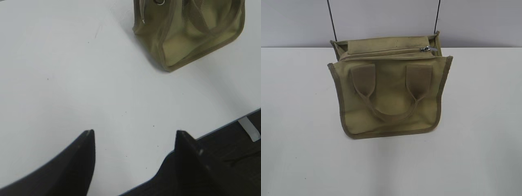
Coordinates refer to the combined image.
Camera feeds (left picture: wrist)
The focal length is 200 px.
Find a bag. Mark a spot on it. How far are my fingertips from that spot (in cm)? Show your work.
Where the fingertips would meet: at (134, 144), depth ≈ 12.0 cm
Bag: at (191, 32), depth ≈ 39.3 cm
Forward = object depth - fingertip depth = 39.3 - 12.0 = 27.3 cm
Right of the fingertips ≈ 11.7 cm
Down from the fingertips ≈ -14.5 cm
Straight-line distance = sqrt(forward^2 + right^2 + down^2) = sqrt(27.3^2 + 11.7^2 + (-14.5)^2) = 33.1 cm
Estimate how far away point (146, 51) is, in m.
0.459
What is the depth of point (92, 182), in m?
0.317
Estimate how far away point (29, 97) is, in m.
0.406
